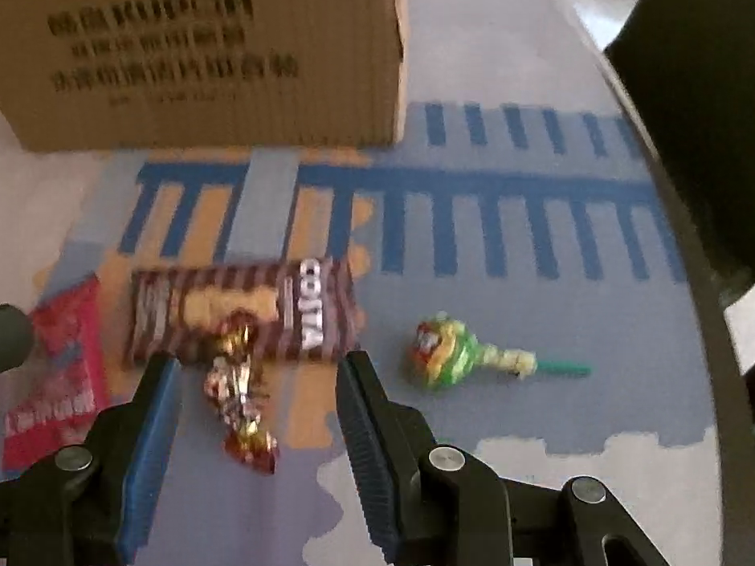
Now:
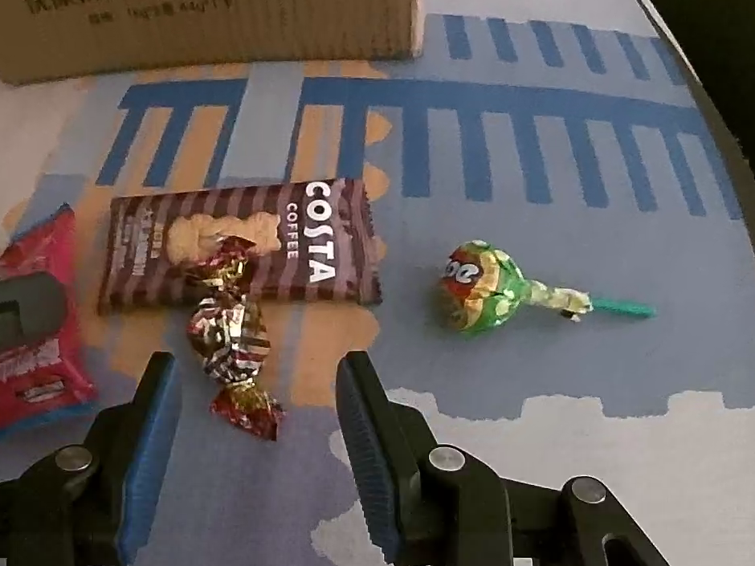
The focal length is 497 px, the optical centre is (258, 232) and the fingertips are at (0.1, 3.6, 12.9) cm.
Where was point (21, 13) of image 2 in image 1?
[47, 90]
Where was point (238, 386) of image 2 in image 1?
[244, 430]
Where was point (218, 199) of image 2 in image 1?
[226, 274]
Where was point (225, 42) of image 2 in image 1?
[230, 129]
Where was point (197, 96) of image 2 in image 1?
[205, 176]
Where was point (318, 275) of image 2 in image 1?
[309, 341]
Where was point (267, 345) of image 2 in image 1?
[268, 397]
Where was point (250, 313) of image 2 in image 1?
[253, 371]
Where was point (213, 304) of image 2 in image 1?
[224, 365]
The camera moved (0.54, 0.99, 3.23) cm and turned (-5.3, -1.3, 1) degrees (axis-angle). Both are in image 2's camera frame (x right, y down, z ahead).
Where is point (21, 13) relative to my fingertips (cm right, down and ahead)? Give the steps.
Match in image 1: (47, 90)
Lens distortion: too large to triangulate
Estimated depth ≈ 20.5 cm
Right of the camera ≈ -11.6 cm
Down from the camera ≈ -10.7 cm
From the fingertips = (right, down, depth) - fingertips = (-11.6, -10.7, 20.5) - (0.1, 3.6, 12.9) = (-11.7, -14.3, 7.6) cm
Would closing now pinch that exact spot? no
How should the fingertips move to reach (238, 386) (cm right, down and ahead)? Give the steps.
Match in image 1: (244, 430)
Lens distortion: small
Without the rotation = (244, 430) rotated by (5.3, 1.3, -1) degrees = (259, 379)
Disparity in x = 259 - 238 = 21 px
Pixels from centre = 259 - 258 = 1 px
Depth = (focal length · move right - pixels from centre · move ahead) / disparity = (497 · 0.54 - 1 · 3.23) / 21 = (268.38 - 3.23) / 21 = 265.15 / 21 = 12.6 cm
Right of the camera ≈ -0.5 cm
Down from the camera ≈ 4.1 cm
From the fingertips = (right, down, depth) - fingertips = (-0.5, 4.1, 12.6) - (0.1, 3.6, 12.9) = (-0.6, 0.5, -0.3) cm
Would closing now pinch that exact spot? yes
